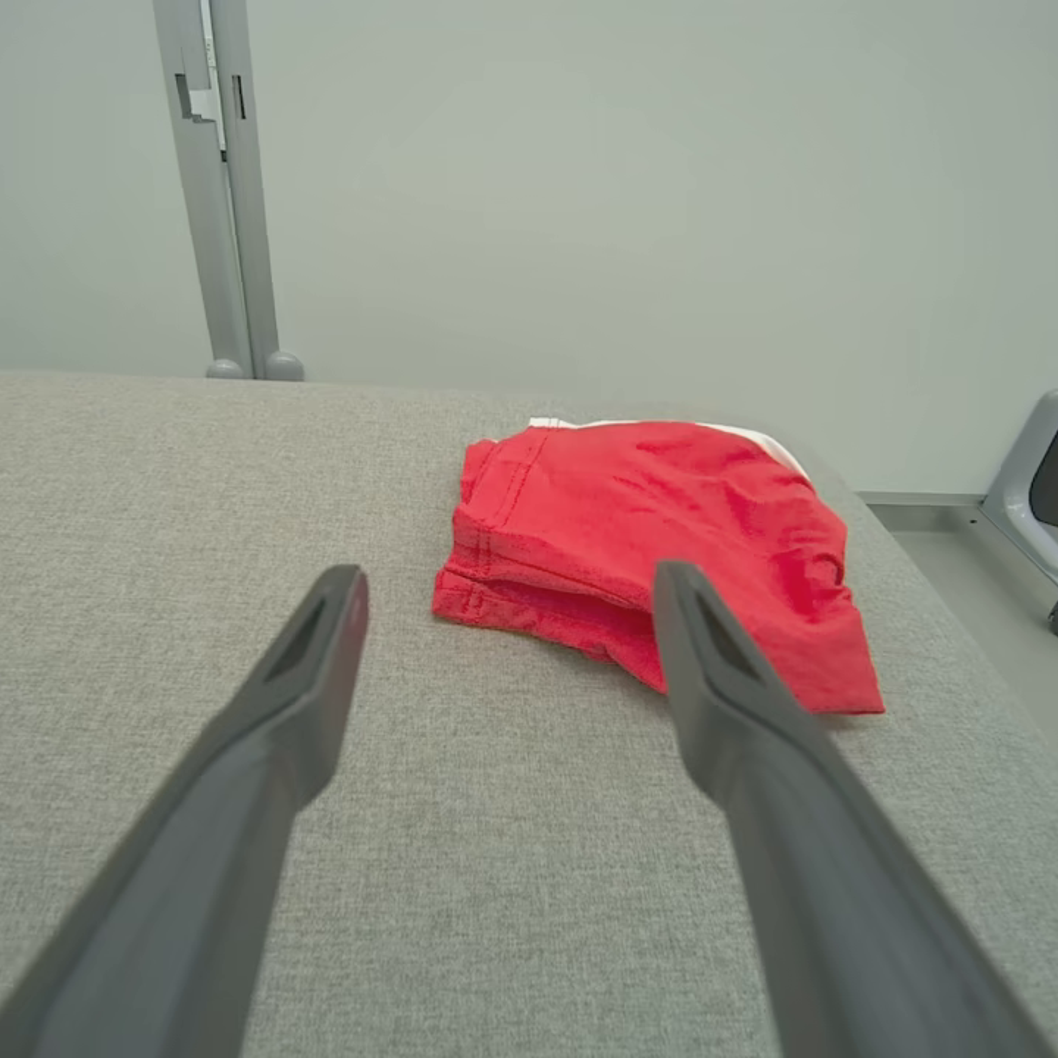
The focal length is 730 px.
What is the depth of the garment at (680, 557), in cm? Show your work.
Real size ≈ 15.0 cm
Opposite edges: (453, 525), (843, 580)
Apparent size = √((843 - 453)² + (580 - 525)²) = 394 px
Depth = focal length · real size / apparent size = 730 · 15.0 / 394 = 27.8 cm
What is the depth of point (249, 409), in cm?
42.0
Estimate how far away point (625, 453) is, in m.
0.318
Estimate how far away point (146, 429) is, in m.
0.383
